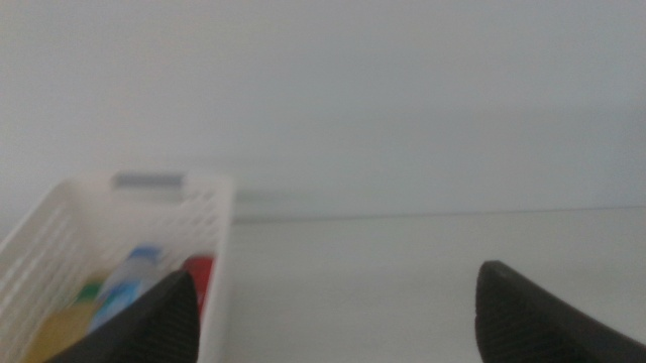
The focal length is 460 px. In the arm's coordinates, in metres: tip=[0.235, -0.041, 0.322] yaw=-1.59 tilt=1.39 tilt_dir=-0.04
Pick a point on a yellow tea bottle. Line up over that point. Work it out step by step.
Yellow tea bottle: pixel (60, 327)
Spot straight below the gripper: below the picture
Error right in the picture ~ -0.242 m
Error up in the picture ~ 0.224 m
Picture right, in the arm's axes = (cos(yaw), sin(yaw)) = (cos(-1.59), sin(-1.59)) = (-0.019, -1.000)
Picture up, in the arm's axes = (-sin(yaw), cos(yaw)) = (1.000, -0.019)
Move = error right * picture right + error up * picture up = -0.242 * (-0.019, -1.000) + 0.224 * (1.000, -0.019) = (0.229, 0.238) m
Target = tip + move = (0.235, -0.041) + (0.229, 0.238) = (0.464, 0.197) m
Distance to move = sqrt(0.229**2 + 0.238**2) = 0.330 m
Lined up already (within 0.02 m)? 0.330 >= 0.02, so no
